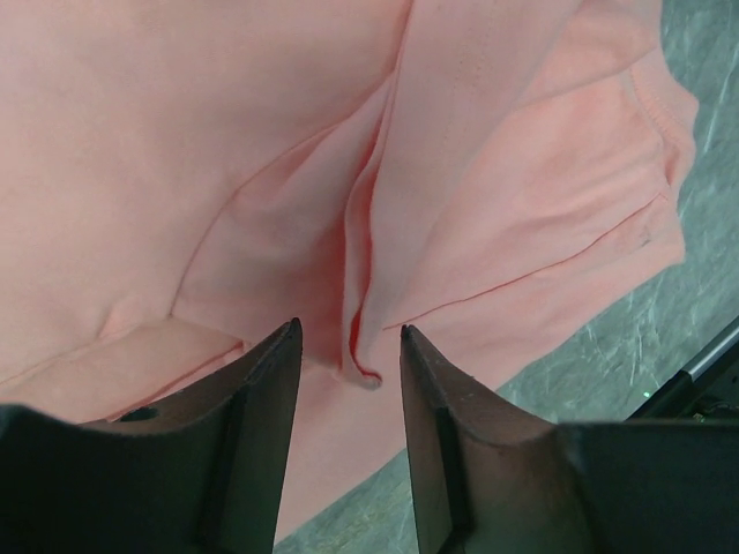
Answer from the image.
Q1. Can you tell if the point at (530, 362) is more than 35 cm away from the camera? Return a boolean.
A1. false

